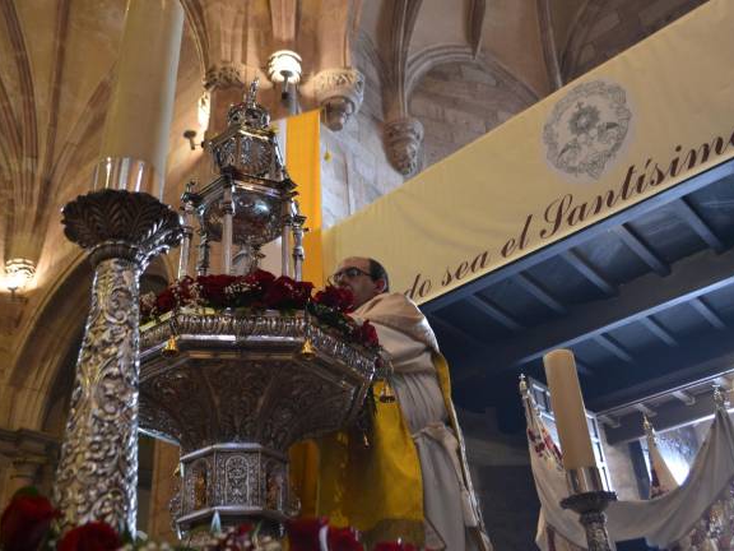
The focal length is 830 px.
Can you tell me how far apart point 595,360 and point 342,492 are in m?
4.12

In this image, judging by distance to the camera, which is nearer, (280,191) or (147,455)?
(280,191)

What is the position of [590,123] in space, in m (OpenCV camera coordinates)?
(1.22, -0.83, 4.58)

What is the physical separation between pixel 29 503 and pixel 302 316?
127 cm

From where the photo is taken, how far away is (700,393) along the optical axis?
6931mm

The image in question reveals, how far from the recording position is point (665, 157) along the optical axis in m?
4.23

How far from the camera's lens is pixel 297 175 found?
19.5ft

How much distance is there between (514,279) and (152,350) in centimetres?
347

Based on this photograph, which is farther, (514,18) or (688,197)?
(514,18)

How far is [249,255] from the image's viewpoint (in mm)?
3524

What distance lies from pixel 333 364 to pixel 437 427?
0.72m

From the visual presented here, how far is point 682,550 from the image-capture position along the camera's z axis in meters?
5.11

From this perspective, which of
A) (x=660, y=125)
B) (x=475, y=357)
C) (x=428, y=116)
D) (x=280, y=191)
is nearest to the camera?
(x=280, y=191)

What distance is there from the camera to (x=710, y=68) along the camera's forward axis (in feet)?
13.8

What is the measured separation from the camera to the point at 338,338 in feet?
7.68

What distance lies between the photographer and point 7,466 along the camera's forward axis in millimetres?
7751

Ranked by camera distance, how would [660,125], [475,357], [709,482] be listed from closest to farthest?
[660,125] < [709,482] < [475,357]

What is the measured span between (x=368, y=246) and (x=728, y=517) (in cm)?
271

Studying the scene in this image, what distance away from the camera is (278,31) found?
6712 mm

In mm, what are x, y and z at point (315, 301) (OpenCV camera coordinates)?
(-148, 75, 2374)

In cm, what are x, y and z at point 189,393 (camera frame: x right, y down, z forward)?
(-50, 33, 230)

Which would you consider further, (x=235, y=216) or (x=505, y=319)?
(x=505, y=319)

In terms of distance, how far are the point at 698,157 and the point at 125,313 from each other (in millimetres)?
3321
